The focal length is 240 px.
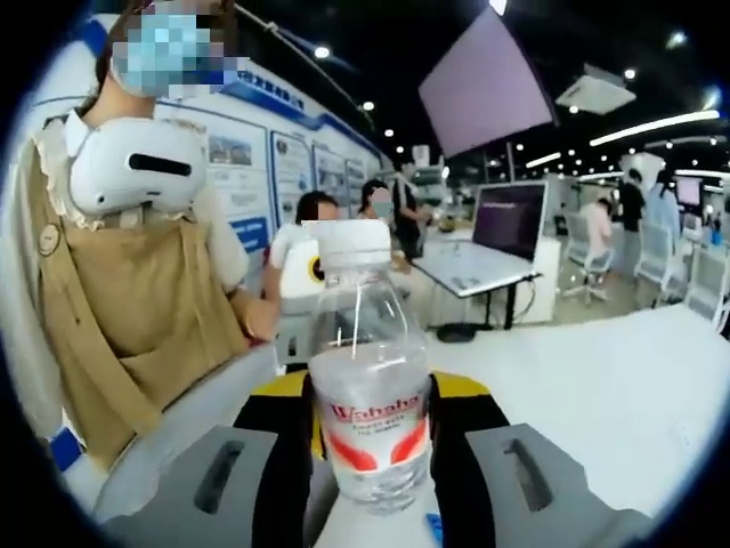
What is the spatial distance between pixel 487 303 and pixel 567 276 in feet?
4.847

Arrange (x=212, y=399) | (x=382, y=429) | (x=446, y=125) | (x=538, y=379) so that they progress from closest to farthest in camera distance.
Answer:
(x=382, y=429) < (x=212, y=399) < (x=538, y=379) < (x=446, y=125)

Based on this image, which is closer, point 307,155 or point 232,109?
point 232,109

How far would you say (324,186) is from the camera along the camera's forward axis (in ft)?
8.817

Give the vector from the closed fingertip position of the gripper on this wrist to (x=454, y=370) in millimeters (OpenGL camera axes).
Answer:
(160, -148, -310)

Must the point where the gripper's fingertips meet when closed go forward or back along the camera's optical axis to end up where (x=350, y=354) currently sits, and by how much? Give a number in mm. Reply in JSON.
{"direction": "back", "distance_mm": 34}

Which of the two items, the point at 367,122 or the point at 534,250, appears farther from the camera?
the point at 367,122

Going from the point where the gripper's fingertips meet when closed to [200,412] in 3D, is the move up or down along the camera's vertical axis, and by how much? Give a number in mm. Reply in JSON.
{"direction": "down", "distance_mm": 98}

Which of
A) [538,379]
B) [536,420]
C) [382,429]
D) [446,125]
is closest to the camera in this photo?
[382,429]

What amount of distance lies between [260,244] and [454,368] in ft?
5.444

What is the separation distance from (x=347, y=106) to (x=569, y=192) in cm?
407.0

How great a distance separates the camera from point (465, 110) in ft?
1.960

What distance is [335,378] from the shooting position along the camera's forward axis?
0.299 ft

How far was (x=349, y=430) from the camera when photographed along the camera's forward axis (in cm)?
9.0

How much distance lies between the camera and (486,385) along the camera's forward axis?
0.375 metres

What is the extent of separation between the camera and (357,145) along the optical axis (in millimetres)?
3688

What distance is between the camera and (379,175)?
4.641 m

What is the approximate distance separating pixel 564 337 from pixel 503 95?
623 millimetres

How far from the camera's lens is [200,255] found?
0.226 m

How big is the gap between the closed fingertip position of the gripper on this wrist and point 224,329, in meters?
0.217

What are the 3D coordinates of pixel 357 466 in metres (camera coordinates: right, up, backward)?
(-0.006, -0.100, -0.093)

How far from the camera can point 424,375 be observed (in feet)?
0.318

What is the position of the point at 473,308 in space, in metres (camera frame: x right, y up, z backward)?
(0.833, -0.313, -1.795)

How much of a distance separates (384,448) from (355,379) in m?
0.043

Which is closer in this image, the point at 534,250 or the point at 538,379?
the point at 538,379

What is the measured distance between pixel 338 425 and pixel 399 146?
5.057 metres

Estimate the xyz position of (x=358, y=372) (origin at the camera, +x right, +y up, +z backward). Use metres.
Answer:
(-0.004, -0.041, -0.090)
